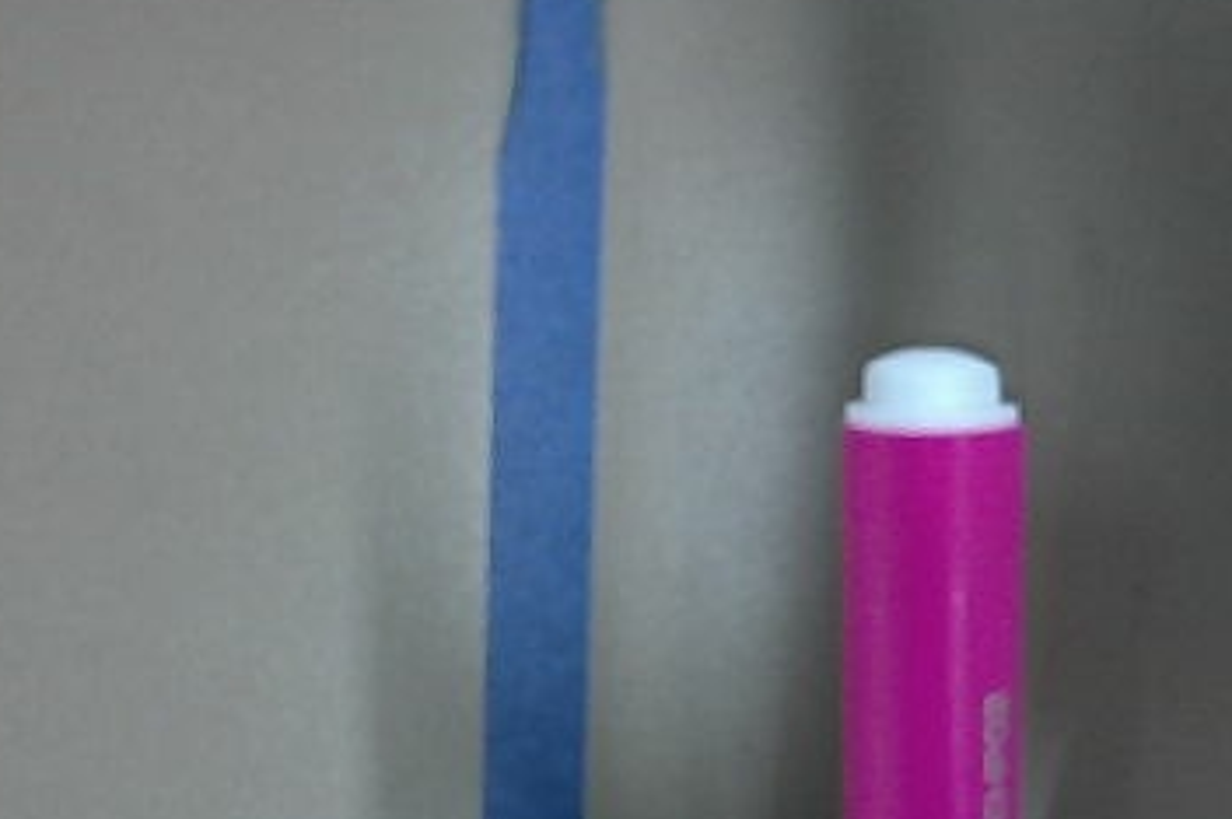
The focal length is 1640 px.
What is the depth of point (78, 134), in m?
0.15
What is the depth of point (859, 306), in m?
0.14
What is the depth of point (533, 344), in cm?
14.8
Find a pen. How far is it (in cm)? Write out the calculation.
Position in the image: (932, 435)
Opposite edges: (845, 818), (1016, 818)
Size in the image = 1016 - 845 = 171 px
Physical size ≈ 1.5 cm
Distance from the camera = focal length · physical size / size in the image = 1640 · 1.5 / 171 = 14.4 cm
